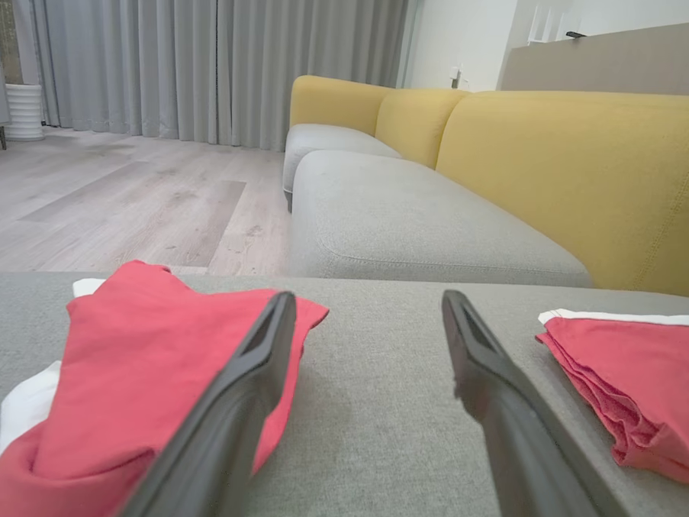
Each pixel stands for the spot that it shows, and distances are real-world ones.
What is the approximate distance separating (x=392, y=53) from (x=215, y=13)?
4.973 ft

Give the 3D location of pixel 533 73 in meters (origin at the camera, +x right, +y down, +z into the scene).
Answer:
(0.787, -0.770, 1.514)

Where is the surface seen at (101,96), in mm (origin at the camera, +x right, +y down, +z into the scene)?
(-2024, -1353, 3219)

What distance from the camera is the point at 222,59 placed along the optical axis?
3.244 meters

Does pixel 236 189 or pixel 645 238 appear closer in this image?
pixel 645 238

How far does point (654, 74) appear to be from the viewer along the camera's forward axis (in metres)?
0.973

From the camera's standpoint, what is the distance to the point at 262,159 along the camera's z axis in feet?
9.865

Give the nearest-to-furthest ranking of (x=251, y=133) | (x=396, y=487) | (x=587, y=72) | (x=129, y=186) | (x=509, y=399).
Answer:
1. (x=509, y=399)
2. (x=396, y=487)
3. (x=587, y=72)
4. (x=129, y=186)
5. (x=251, y=133)

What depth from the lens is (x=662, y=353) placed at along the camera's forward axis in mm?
269

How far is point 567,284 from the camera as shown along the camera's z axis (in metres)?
0.667

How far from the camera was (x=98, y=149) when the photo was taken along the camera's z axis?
8.729 ft

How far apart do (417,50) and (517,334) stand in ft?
10.251

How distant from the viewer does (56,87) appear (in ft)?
10.294

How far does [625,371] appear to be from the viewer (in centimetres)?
24.6

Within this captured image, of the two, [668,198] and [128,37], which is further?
[128,37]

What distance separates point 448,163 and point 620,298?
3.683 feet

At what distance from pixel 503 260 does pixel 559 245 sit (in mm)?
231

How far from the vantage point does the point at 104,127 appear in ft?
10.875

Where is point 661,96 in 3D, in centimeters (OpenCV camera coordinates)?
(65.3, -33.5, 71.9)

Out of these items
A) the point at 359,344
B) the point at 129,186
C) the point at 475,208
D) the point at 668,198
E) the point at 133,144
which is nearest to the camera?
the point at 359,344

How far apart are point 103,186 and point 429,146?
1583 millimetres

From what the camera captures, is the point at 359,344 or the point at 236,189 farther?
the point at 236,189

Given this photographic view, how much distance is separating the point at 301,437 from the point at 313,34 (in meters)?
3.663
